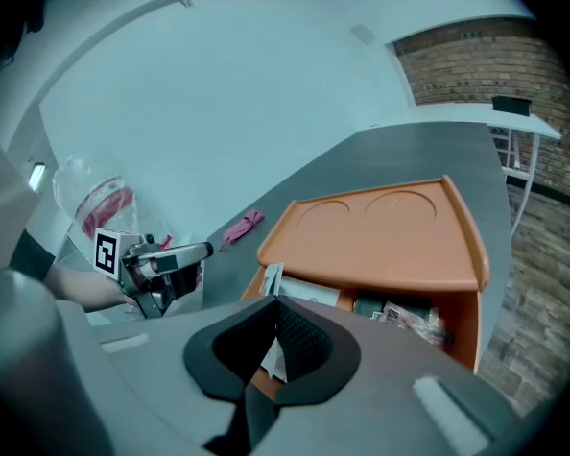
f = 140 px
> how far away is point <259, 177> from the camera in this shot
Roughly 67.4 cm.
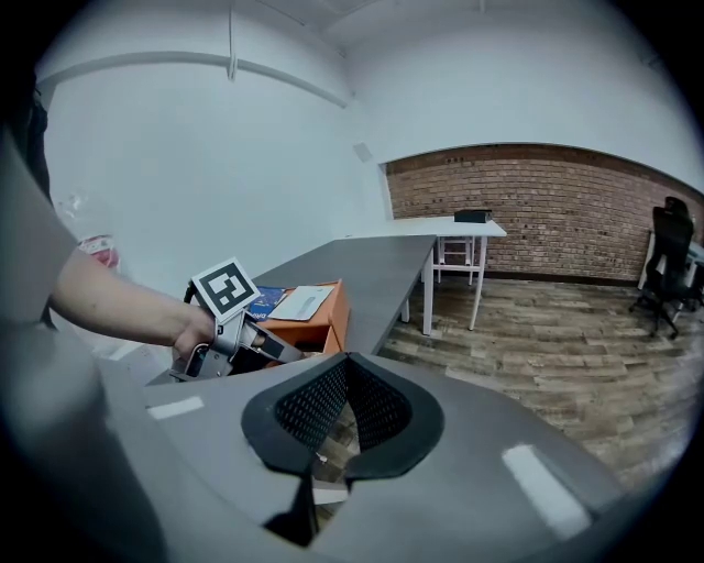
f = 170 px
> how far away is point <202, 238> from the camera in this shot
Roughly 59.0 cm.
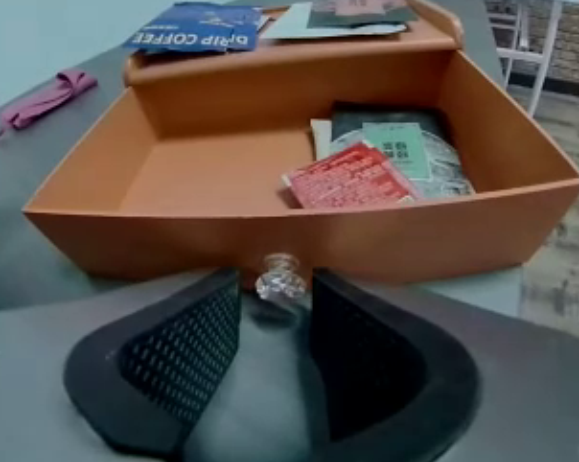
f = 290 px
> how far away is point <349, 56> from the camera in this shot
Roughly 15.8 cm.
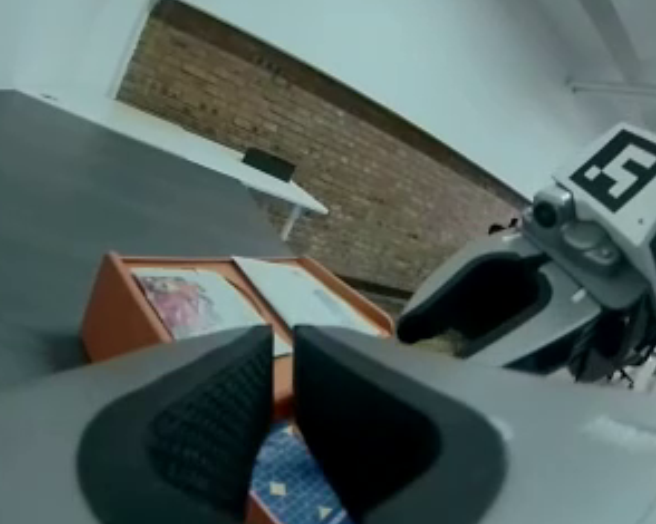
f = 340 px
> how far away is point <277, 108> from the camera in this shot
Roughly 183.8 cm.
